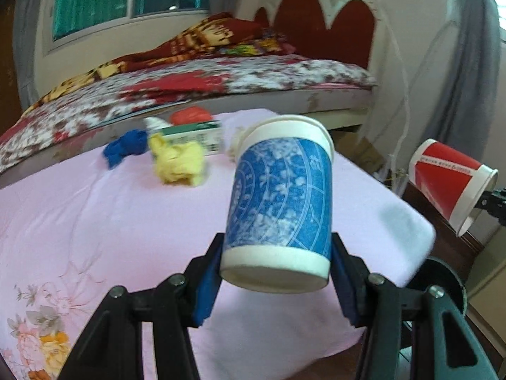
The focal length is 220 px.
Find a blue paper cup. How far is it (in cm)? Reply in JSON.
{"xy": [280, 203], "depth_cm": 9.0}
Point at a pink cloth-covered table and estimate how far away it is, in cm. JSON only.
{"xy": [105, 224], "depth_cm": 23.1}
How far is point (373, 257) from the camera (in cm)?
22.5
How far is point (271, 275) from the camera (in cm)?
8.5
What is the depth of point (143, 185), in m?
0.302
